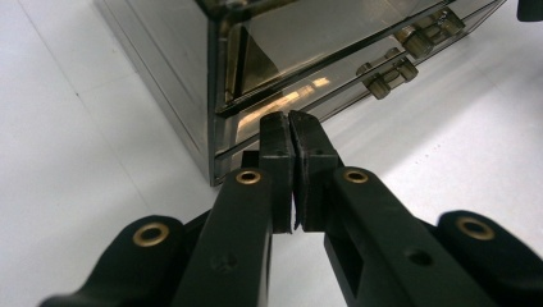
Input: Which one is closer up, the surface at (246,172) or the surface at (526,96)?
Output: surface at (246,172)
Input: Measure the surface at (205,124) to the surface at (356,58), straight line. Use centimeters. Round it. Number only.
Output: 6
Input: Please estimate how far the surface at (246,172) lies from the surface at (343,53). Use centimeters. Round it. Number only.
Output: 5
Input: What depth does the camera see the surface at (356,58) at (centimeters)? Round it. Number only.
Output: 10
